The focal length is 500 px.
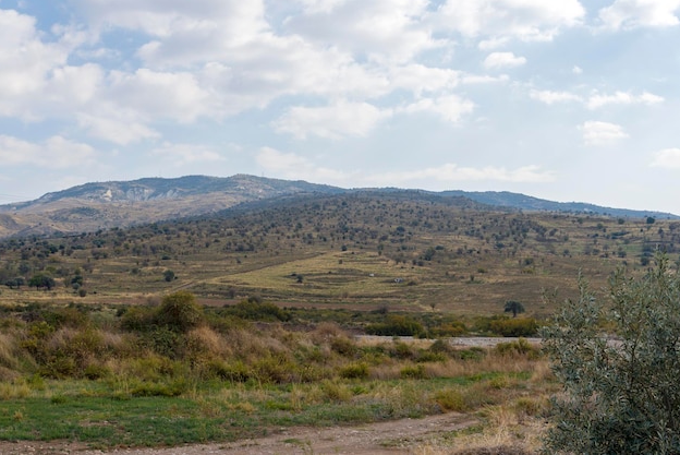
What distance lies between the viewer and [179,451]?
33.5 feet

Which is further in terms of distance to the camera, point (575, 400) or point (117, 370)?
point (117, 370)

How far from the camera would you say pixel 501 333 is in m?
43.7

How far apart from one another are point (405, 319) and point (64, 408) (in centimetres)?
3459

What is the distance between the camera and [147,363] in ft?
65.5

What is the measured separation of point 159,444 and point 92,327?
46.1 ft

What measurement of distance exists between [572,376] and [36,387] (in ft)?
53.8

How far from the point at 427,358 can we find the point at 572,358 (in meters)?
22.6

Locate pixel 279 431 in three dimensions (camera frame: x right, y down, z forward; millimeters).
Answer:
(-1457, 4910, 12058)

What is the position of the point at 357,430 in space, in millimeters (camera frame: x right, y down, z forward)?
(448, 5058, 12488)

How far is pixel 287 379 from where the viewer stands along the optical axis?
20207 millimetres

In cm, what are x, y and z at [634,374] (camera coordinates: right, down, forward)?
(300, 150, 509)

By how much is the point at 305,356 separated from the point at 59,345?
10924 millimetres

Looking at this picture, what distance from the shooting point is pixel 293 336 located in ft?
91.3

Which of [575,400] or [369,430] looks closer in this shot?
[575,400]

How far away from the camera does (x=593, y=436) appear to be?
503cm

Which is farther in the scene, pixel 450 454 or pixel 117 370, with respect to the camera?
pixel 117 370

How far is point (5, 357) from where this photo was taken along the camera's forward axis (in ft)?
61.3

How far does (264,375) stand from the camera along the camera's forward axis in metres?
19.7

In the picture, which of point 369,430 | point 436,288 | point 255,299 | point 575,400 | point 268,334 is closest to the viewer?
point 575,400

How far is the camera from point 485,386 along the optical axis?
18489 millimetres

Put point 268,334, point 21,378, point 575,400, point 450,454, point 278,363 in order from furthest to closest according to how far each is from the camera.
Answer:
point 268,334
point 278,363
point 21,378
point 450,454
point 575,400

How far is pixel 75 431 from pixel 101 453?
1.48 meters
